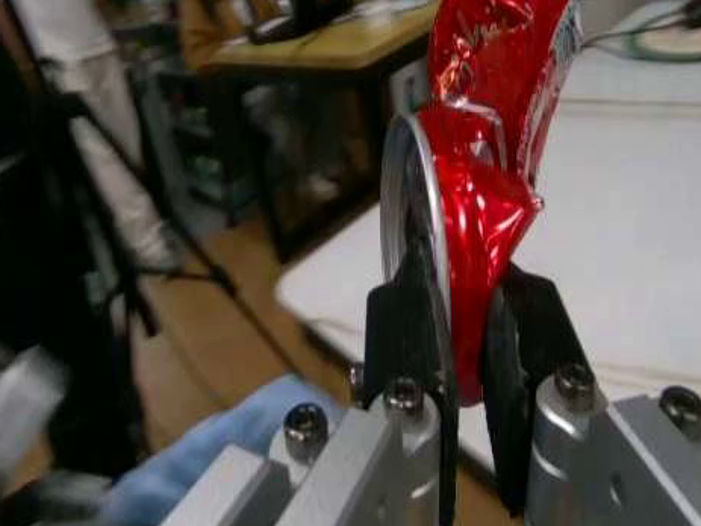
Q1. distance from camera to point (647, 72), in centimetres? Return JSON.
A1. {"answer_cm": 60}

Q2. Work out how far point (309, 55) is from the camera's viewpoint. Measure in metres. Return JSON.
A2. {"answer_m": 1.46}

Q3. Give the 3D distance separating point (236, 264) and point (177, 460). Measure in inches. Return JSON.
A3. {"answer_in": 85}

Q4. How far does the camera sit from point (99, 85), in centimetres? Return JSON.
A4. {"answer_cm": 243}

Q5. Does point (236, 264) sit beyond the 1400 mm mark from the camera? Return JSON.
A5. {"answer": true}

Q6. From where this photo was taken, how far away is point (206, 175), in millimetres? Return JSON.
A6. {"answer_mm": 2959}

